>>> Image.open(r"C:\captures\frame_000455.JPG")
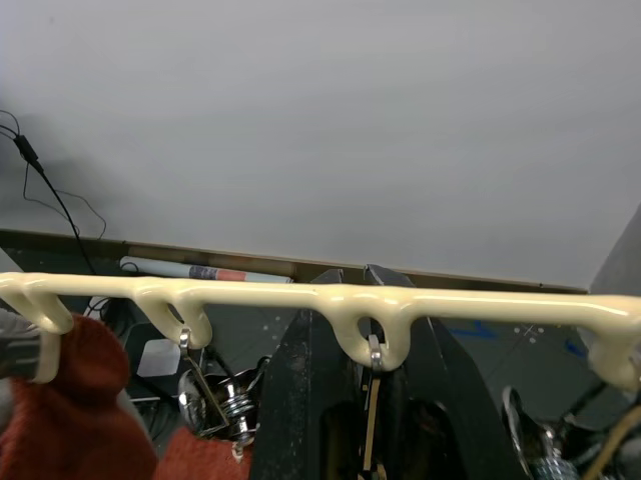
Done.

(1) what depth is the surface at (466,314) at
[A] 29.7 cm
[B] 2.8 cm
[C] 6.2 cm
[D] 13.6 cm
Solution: [C]
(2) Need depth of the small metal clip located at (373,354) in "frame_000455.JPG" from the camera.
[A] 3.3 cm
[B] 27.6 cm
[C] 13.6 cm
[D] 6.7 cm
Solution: [D]
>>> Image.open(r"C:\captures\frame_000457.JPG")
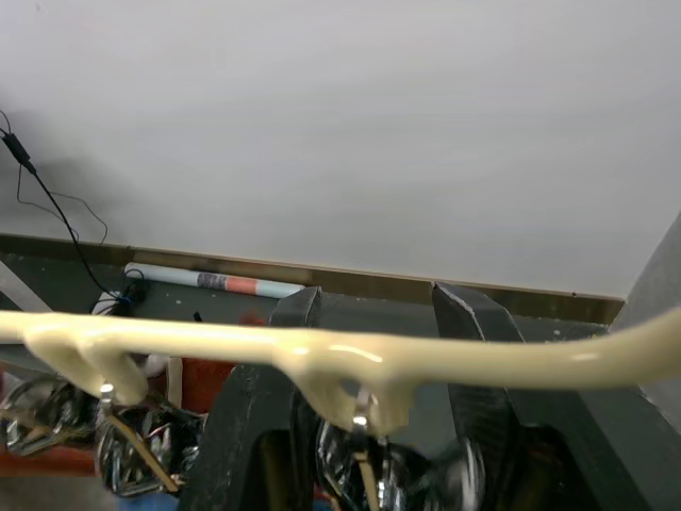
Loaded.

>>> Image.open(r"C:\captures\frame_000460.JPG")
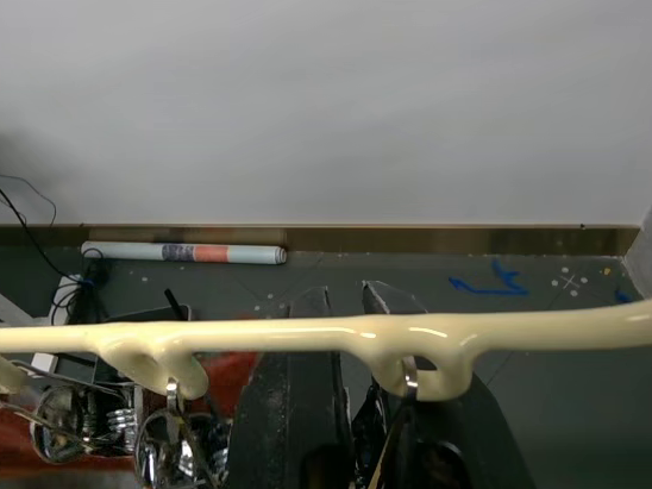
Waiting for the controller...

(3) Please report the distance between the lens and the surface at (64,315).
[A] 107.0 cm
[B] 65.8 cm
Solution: [A]
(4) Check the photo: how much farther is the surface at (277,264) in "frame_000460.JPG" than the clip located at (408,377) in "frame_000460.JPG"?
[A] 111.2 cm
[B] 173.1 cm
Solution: [A]
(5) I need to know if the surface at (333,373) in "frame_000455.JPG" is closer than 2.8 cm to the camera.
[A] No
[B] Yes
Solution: [A]
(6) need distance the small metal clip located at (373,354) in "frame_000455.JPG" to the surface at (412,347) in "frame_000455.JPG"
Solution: 0.7 cm
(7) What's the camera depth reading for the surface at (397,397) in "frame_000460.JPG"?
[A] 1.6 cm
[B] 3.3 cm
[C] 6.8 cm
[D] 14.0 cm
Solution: [C]
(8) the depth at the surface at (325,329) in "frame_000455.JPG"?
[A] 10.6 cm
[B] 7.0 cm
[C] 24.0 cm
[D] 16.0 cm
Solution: [B]
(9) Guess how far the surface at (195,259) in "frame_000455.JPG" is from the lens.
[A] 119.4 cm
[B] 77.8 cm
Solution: [A]
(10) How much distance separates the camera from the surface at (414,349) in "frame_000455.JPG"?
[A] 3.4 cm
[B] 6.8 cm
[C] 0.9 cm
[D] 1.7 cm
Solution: [B]
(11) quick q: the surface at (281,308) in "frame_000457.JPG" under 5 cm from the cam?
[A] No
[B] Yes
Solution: [A]
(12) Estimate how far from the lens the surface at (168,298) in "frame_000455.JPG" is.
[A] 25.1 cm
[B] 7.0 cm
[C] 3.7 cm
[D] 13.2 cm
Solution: [B]
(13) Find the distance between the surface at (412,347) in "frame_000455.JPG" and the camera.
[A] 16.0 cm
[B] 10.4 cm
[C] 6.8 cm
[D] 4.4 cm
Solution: [C]
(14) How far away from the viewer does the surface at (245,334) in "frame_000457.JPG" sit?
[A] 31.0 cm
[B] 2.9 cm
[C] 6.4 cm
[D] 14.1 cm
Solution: [C]
